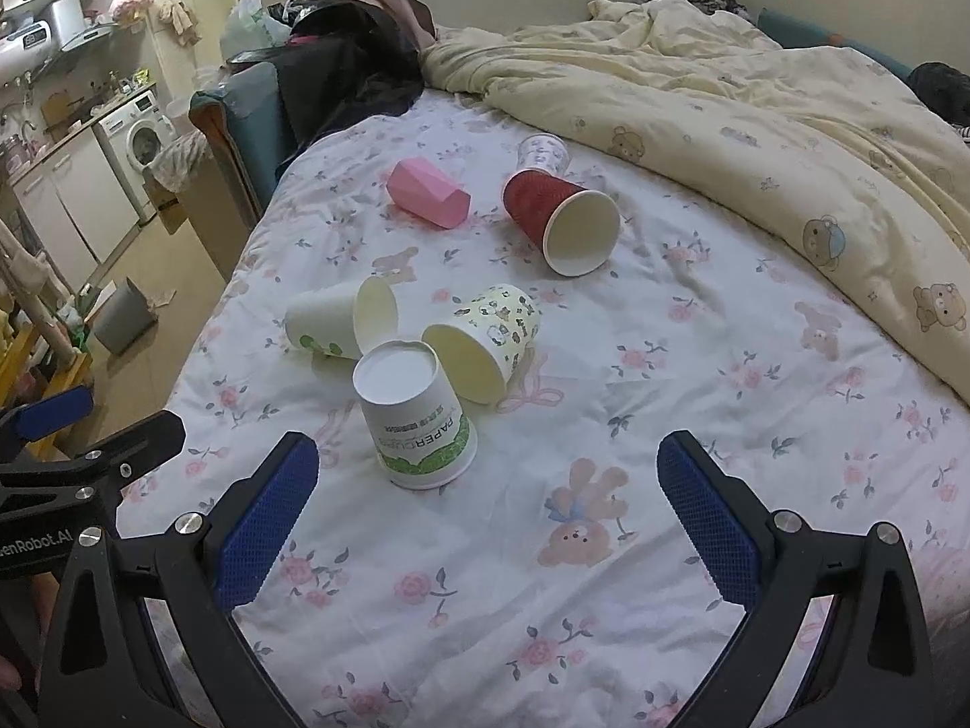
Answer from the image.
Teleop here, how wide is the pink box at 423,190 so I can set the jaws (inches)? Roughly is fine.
Roughly 2 inches.

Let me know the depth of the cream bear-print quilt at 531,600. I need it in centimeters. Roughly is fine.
Roughly 19 centimeters.

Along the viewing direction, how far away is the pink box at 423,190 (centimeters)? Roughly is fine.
Roughly 46 centimeters.

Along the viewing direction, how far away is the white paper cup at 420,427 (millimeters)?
Roughly 228 millimeters.

